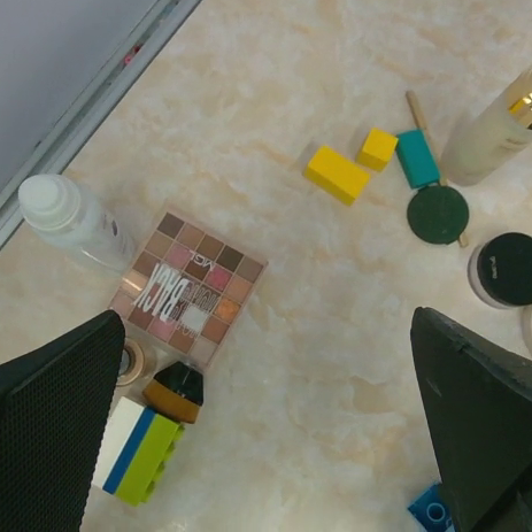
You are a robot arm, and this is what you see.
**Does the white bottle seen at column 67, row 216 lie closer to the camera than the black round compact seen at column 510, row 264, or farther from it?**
closer

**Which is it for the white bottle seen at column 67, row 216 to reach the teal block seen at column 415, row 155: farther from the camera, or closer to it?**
farther

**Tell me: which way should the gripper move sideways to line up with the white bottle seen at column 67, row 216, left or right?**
left

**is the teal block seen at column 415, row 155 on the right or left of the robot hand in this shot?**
right

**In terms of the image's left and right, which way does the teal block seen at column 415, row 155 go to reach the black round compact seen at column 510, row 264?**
right

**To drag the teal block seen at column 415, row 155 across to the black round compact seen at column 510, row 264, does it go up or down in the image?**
down

